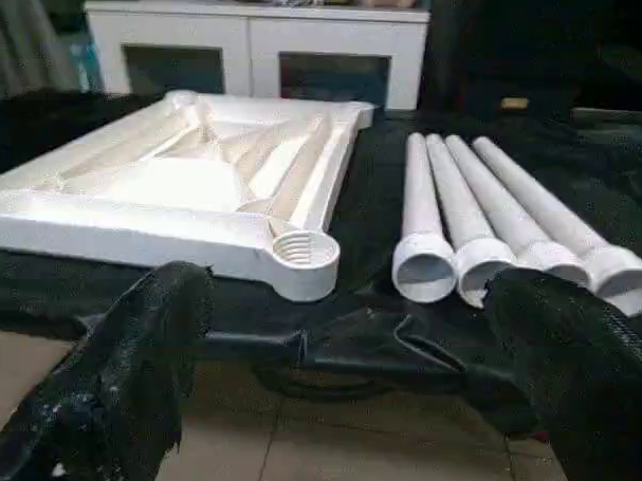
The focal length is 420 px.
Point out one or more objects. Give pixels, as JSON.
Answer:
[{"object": "round socket", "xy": [301, 256]}, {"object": "legs", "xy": [482, 214]}]

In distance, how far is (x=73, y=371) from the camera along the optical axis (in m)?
0.061

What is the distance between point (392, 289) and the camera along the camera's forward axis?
0.404 metres

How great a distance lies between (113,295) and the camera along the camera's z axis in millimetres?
376

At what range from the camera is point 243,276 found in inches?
16.08

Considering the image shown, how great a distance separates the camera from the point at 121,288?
385mm

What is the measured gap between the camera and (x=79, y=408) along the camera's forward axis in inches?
2.25

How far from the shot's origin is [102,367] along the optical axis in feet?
0.206
